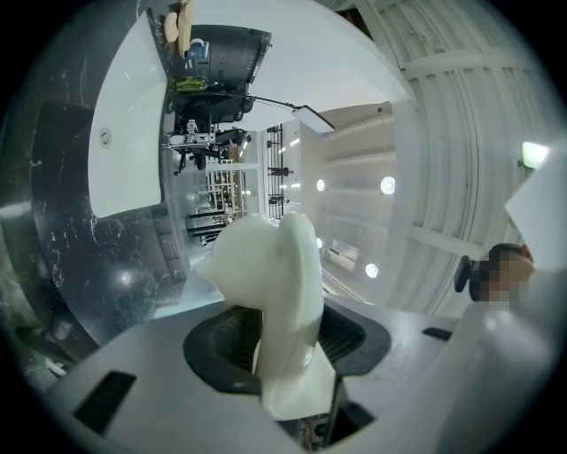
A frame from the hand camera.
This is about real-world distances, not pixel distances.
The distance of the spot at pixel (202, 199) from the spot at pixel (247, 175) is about three hundred twenty-six centimetres.
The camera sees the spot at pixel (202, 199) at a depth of three hundred eighty-two centimetres.
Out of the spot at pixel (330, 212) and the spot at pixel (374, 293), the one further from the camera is the spot at pixel (330, 212).
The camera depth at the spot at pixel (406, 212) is one hundred seventeen centimetres.
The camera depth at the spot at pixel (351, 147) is five hundred thirty-four centimetres.
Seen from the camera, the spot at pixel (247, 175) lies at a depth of six hundred forty-five centimetres.
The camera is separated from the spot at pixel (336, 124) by five hundred forty-five centimetres.
